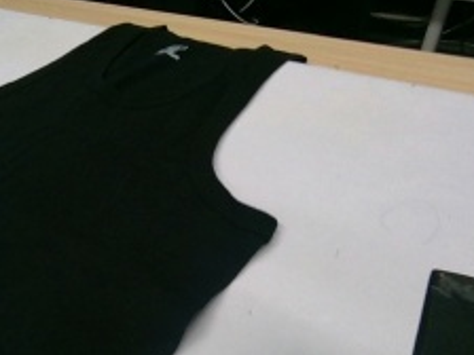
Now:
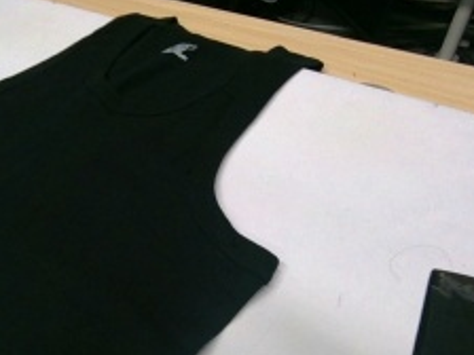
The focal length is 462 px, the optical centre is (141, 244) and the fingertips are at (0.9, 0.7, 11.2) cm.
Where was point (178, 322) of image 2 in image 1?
[186, 279]
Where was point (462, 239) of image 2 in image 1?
[447, 195]
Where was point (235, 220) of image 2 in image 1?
[234, 190]
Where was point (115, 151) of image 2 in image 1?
[116, 138]
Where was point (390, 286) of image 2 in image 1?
[383, 238]
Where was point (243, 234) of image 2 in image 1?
[242, 201]
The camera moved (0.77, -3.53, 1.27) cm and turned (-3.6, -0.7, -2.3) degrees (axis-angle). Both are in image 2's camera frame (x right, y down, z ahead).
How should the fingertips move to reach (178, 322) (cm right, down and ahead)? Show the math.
In image 1: (186, 279)
Lens distortion: small
Corrected for the turn = (186, 279) rotated by (3.6, 0.7, 2.3) degrees = (191, 252)
Parallax in y = 252 - 322 = -70 px
Pixels from centre = 252 - 244 = 8 px
Depth = (focal length * move down - pixels from centre * move ahead) / parallax = (462 * (-3.53) - 8 * 1.27) / (-70) = (-1630.86 - 10.16) / (-70) = -1641.02 / (-70) = 23.4 cm
Right of the camera = (x - centre x) * depth / focal length = (178 - 141) * 23.4 / 462 = 1.9 cm
Down from the camera = (y - centre y) * depth / focal length = (322 - 244) * 23.4 / 462 = 4.0 cm
From the fingertips = (right, down, depth) - fingertips = (1.9, 4.0, 23.4) - (0.9, 0.7, 11.2) = (1.0, 3.3, 12.2) cm
Is that point where the fingertips would close? no
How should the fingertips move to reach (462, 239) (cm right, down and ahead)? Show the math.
In image 1: (447, 195)
Lens distortion: small
Corrected for the turn = (447, 195) rotated by (3.6, 0.7, 2.3) degrees = (460, 178)
Parallax in y = 178 - 239 = -61 px
Pixels from centre = 178 - 244 = -66 px
Depth = (focal length * move down - pixels from centre * move ahead) / parallax = (462 * (-3.53) - (-66) * 1.27) / (-61) = (-1630.86 - (-83.82)) / (-61) = -1547.04 / (-61) = 25.4 cm
Right of the camera ~ 17.9 cm
Down from the camera ~ -0.3 cm
From the fingertips = (right, down, depth) - fingertips = (17.9, -0.3, 25.4) - (0.9, 0.7, 11.2) = (17.0, -1.0, 14.2) cm
Is that point where the fingertips would close? no
